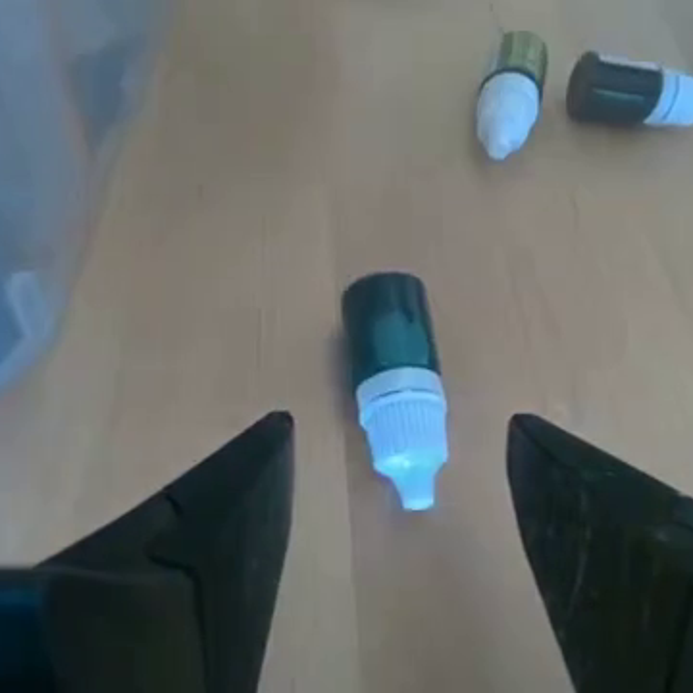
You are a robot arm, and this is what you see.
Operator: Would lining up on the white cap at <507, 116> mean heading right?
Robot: yes
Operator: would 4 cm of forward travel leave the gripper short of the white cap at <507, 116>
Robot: yes
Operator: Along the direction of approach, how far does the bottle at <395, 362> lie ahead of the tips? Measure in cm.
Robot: roughly 1.9 cm
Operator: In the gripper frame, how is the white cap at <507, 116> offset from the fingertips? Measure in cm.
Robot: right by 3.4 cm, then up by 5.5 cm, then forward by 9.2 cm
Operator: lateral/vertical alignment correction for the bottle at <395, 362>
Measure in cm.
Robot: left by 0.1 cm, then up by 0.9 cm
